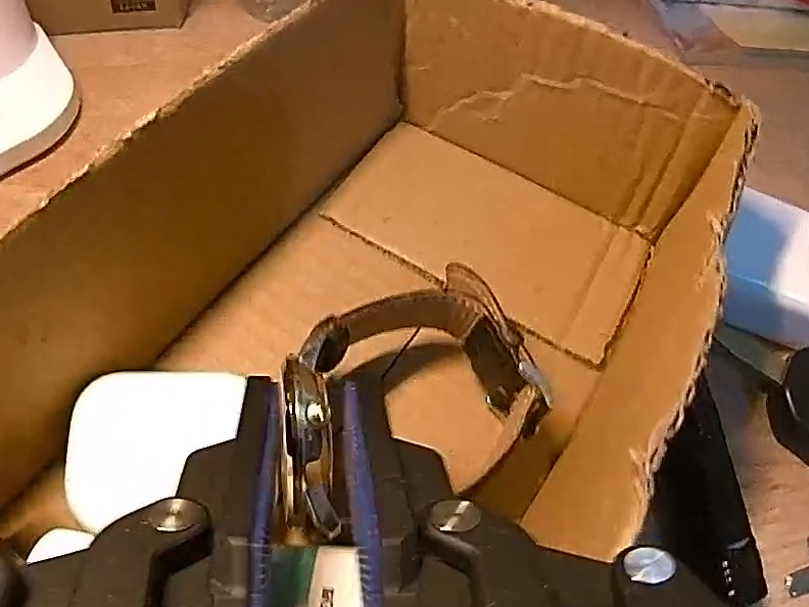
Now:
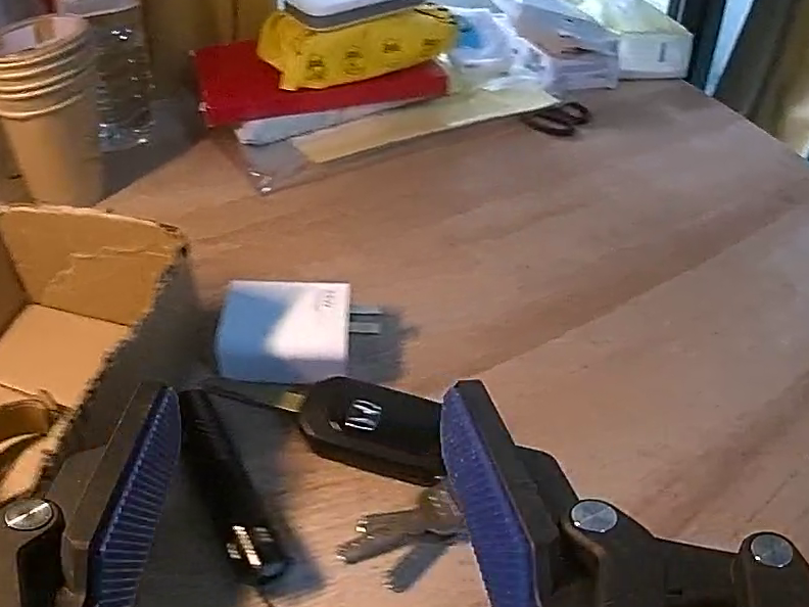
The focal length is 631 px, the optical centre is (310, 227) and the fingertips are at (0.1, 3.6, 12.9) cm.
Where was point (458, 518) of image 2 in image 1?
out of view
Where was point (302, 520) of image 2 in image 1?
[761, 530]
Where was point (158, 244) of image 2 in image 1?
[689, 106]
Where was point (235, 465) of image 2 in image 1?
[723, 446]
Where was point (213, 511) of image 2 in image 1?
[679, 501]
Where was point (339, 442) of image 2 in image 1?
out of view
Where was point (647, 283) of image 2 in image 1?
out of view
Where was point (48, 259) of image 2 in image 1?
[474, 69]
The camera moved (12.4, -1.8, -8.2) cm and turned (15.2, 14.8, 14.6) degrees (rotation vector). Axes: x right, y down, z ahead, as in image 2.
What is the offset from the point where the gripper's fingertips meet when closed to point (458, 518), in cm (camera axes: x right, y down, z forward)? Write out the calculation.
Same point in image 1: out of view, so can't triangulate
Depth ≈ 21.6 cm
Right of the camera ≈ 5.6 cm
Down from the camera ≈ 11.0 cm
Offset = (right, down, depth) − fingertips = (5.6, 11.0, 21.6) − (0.1, 3.6, 12.9) = (5.5, 7.4, 8.7) cm
Is that point where the fingertips would close? no
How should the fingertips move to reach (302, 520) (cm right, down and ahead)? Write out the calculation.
Same point in image 1: (761, 530)
Lens distortion: too large to triangulate
Depth ≈ 22.7 cm
Right of the camera ≈ -0.3 cm
Down from the camera ≈ 11.4 cm
Offset = (right, down, depth) − fingertips = (-0.3, 11.4, 22.7) − (0.1, 3.6, 12.9) = (-0.4, 7.8, 9.8) cm
Is that point where the fingertips would close? no
